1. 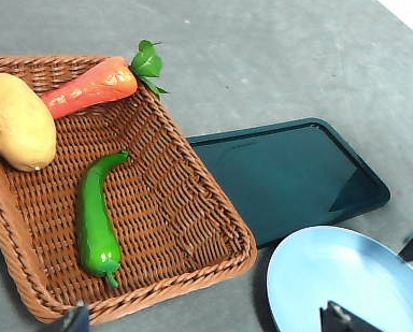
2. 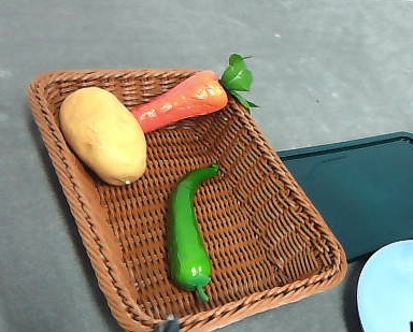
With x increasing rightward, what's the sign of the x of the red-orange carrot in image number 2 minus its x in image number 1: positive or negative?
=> Positive.
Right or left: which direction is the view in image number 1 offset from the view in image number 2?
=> Right.
